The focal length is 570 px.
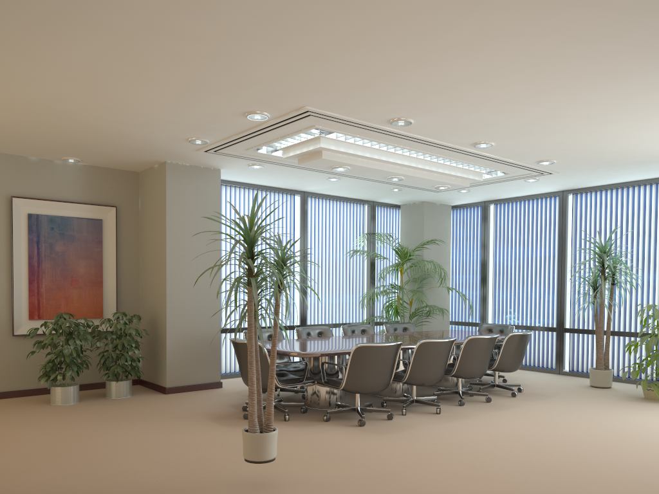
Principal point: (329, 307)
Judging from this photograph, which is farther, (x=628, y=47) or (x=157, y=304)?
(x=157, y=304)

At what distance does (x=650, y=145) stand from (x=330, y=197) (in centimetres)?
506

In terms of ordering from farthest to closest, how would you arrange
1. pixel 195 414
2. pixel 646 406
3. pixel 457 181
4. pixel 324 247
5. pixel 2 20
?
pixel 324 247, pixel 457 181, pixel 646 406, pixel 195 414, pixel 2 20

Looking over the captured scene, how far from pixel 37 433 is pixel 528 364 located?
7.77 m

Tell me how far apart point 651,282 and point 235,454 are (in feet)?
22.4

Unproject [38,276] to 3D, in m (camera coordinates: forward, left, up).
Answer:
(7.25, 3.71, 0.39)

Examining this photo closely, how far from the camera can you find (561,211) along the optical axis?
936 cm

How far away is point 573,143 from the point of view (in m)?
6.35

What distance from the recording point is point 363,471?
436 cm

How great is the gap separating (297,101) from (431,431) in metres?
3.36

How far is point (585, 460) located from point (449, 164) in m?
4.23

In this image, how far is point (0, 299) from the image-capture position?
7021mm

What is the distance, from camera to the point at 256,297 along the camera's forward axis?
11.5ft

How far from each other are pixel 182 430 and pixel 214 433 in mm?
344

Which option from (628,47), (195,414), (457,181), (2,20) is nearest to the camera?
(2,20)

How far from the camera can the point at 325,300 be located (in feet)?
33.3

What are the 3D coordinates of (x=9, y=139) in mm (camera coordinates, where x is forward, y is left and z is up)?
(6324, 3561, 1874)

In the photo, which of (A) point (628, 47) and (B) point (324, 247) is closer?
(A) point (628, 47)

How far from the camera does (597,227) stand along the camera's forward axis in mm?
9025

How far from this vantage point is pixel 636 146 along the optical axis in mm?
6467

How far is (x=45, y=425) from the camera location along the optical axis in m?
5.72

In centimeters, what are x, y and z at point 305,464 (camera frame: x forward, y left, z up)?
(453, 19, -125)

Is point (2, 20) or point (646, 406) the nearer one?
point (2, 20)
